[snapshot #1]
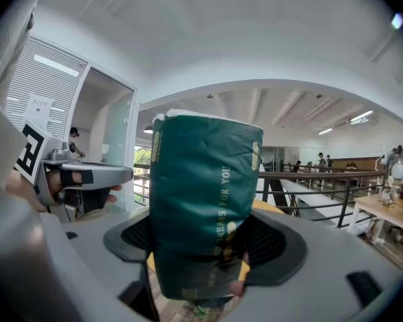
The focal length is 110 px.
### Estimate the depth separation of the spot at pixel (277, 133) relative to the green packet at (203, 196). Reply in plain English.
Taking the green packet at (203, 196) as the reference, the spot at pixel (277, 133) is farther away by 4.54 m.

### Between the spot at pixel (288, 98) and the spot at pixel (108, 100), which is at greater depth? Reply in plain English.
In terms of distance to the camera, between the spot at pixel (288, 98) and the spot at pixel (108, 100) the larger belongs to the spot at pixel (288, 98).

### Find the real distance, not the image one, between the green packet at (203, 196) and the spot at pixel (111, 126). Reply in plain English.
The vector from the green packet at (203, 196) to the spot at pixel (111, 126) has a length of 2.37 m.

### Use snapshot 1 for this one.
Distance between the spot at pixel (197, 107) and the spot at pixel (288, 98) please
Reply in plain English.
The real-world distance between the spot at pixel (197, 107) and the spot at pixel (288, 98) is approximately 3.43 m.

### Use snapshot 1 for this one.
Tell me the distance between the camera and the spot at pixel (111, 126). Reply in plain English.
Looking through the camera, the spot at pixel (111, 126) is about 1.57 m away.

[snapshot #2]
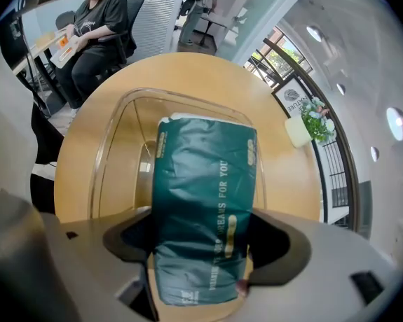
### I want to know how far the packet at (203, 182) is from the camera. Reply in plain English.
The depth of the packet at (203, 182) is 0.08 m.

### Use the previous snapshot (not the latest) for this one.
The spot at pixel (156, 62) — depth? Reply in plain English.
The camera's distance to the spot at pixel (156, 62) comes out to 1.60 m.

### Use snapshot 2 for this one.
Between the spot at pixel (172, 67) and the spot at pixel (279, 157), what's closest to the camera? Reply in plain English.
Comparing the spot at pixel (172, 67) and the spot at pixel (279, 157), the smaller distance from the camera belongs to the spot at pixel (172, 67).

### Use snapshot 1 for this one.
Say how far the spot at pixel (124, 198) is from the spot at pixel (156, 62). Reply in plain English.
Measured point to point, the spot at pixel (124, 198) and the spot at pixel (156, 62) are 2.72 m apart.

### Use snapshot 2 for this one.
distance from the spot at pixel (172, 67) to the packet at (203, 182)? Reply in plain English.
The spot at pixel (172, 67) and the packet at (203, 182) sit about 0.31 m from each other.

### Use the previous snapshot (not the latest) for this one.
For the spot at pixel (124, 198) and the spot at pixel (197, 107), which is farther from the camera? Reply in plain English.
As for the spot at pixel (124, 198) and the spot at pixel (197, 107), the farther away is the spot at pixel (197, 107).

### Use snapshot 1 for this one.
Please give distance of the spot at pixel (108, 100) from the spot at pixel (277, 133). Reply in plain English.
The spot at pixel (277, 133) lies at a distance from the spot at pixel (108, 100) of about 6.41 m.

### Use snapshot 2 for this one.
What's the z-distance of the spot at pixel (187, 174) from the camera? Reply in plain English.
Seen from the camera, the spot at pixel (187, 174) lies at a depth of 0.08 m.

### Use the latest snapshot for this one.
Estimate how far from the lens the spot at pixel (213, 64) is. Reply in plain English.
The camera depth at the spot at pixel (213, 64) is 0.29 m.

